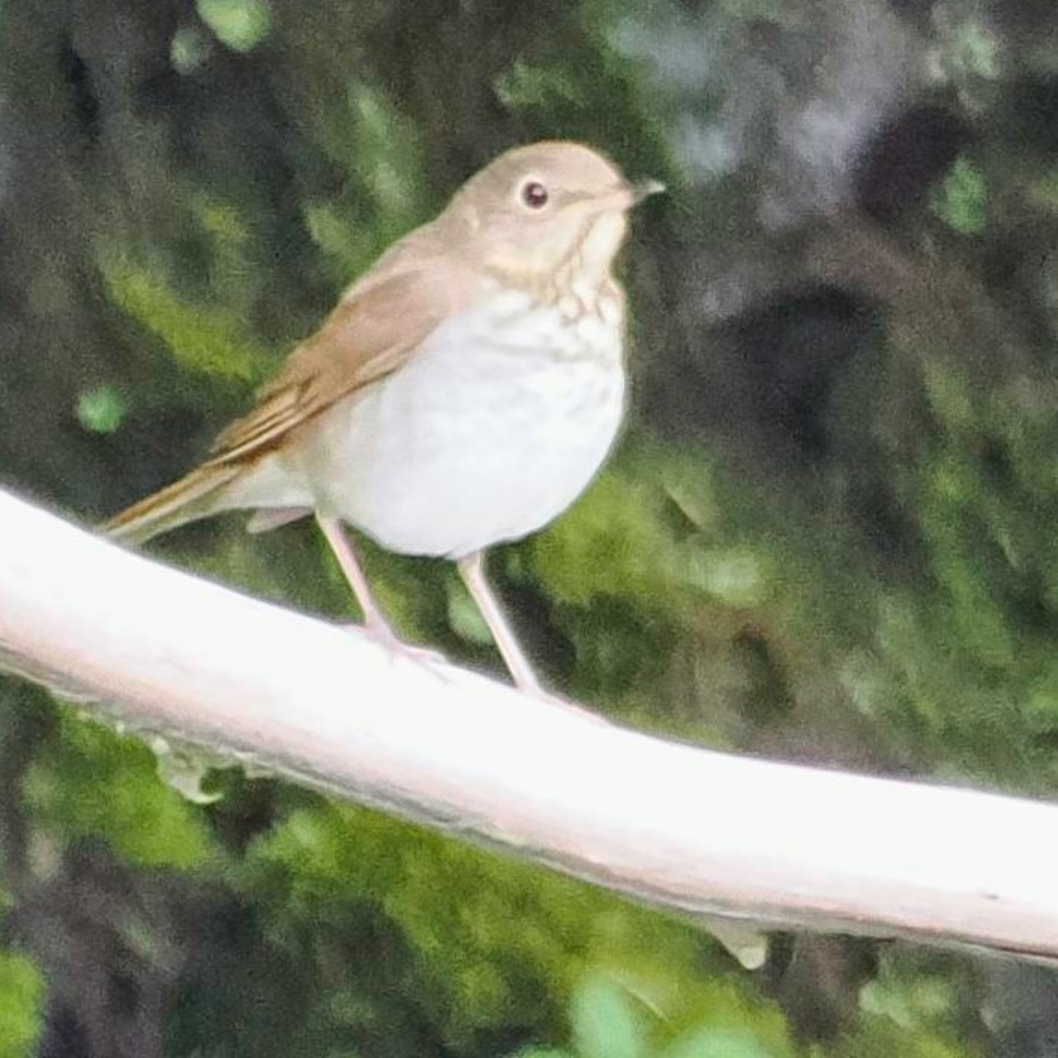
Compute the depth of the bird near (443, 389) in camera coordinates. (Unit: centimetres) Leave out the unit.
57.9
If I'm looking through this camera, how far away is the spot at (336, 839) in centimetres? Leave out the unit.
65.6
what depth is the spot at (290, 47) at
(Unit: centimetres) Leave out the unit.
63.2
